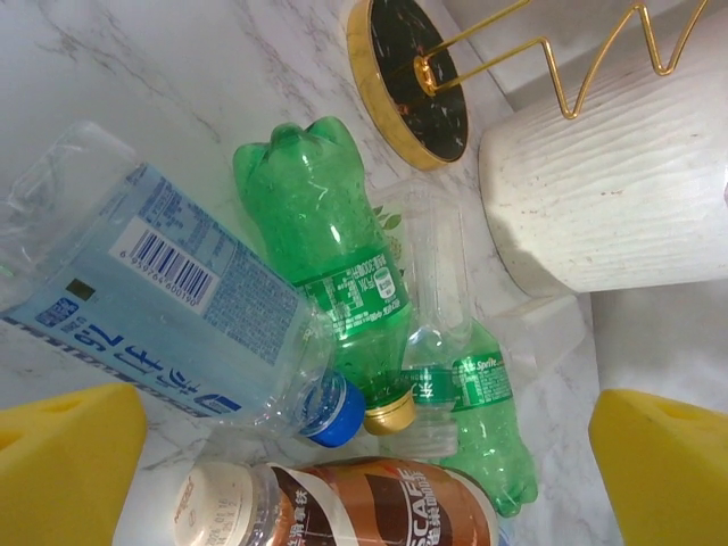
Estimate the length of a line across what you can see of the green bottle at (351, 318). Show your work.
Physical span ≈ 16.0 cm
Opposite edges: (281, 125), (393, 432)
Span in the image = √((393 - 281)² + (432 - 125)²) = 327 px
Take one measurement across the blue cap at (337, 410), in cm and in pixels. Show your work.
Physical span ≈ 3.1 cm
Opposite edges: (321, 445), (350, 382)
Span in the image = √((350 - 321)² + (445 - 382)²) = 69 px
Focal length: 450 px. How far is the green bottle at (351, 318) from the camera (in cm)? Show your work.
Depth = focal length × physical span / span in the image = 450 × 16.0 / 327 = 22.0 cm
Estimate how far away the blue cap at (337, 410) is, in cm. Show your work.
Depth = focal length × physical span / span in the image = 450 × 3.1 / 69 = 20.2 cm
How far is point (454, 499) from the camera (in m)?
0.224
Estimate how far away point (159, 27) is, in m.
0.213
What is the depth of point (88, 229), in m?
0.119
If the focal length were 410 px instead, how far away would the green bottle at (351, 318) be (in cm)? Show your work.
Depth = focal length × physical span / span in the image = 410 × 16.0 / 327 = 20.1 cm
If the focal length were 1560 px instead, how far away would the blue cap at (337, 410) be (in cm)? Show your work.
Depth = focal length × physical span / span in the image = 1560 × 3.1 / 69 = 70.1 cm
